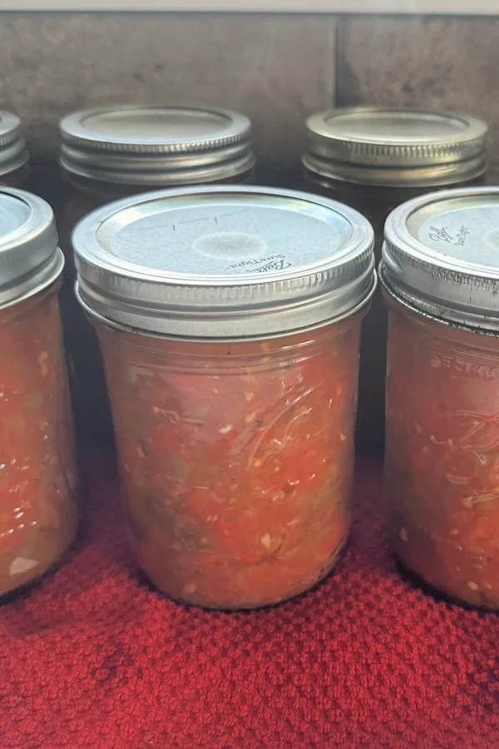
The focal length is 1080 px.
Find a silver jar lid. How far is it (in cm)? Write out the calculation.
Pixel: (224, 261)
Opposite edges: (77, 264), (372, 261)
Span in pixels = √((372 − 77)² + (264 − 261)²) = 295 px
True span ≈ 8.9 cm
Depth = focal length × true span / span in pixels = 1080 × 8.9 / 295 = 32.6 cm
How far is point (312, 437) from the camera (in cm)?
34.1
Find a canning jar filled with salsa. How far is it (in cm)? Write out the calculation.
Pixel: (229, 380)
Opposite edges: (219, 187), (246, 607)
Span in pixels = √((246 − 219)² + (607 − 187)²) = 421 px
True span ≈ 13.0 cm
Depth = focal length × true span / span in pixels = 1080 × 13.0 / 421 = 33.3 cm
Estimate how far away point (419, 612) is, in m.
0.361
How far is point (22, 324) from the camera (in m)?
0.342
